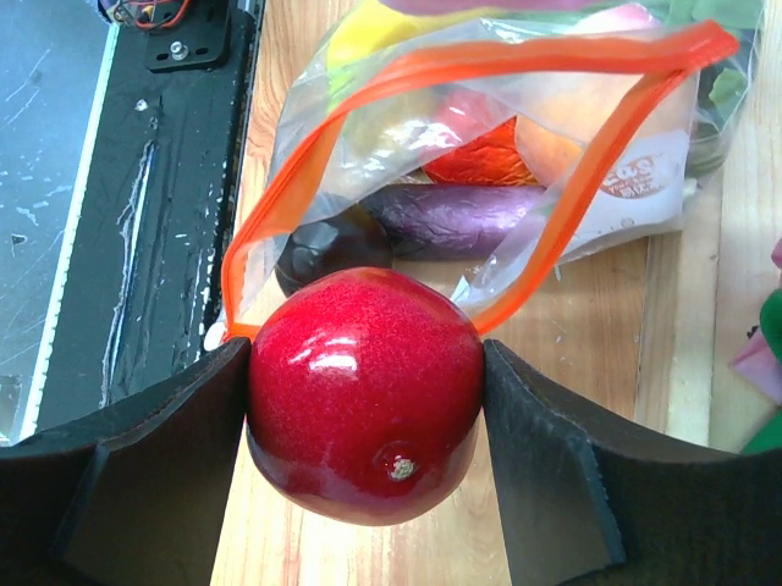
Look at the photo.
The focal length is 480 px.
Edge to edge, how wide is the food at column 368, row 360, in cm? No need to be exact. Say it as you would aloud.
six centimetres
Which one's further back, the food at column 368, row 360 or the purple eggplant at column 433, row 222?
the purple eggplant
